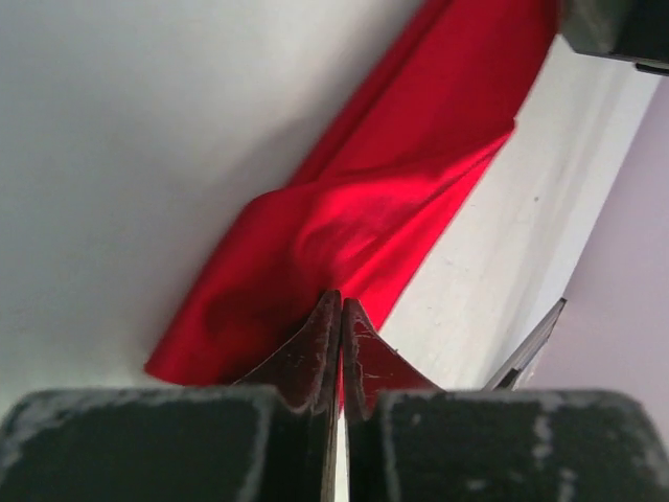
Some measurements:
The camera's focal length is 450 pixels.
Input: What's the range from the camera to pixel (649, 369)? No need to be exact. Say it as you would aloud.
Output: sixty-nine centimetres
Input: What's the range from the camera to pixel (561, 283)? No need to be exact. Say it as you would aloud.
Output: sixty-four centimetres
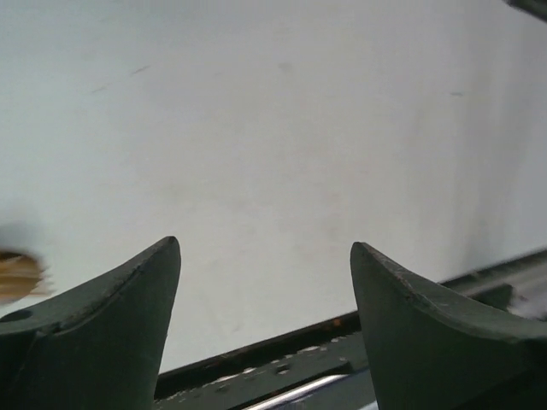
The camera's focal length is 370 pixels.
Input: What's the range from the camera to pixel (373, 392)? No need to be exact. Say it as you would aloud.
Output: forty-nine centimetres
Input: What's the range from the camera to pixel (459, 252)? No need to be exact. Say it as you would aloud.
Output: fifty-two centimetres
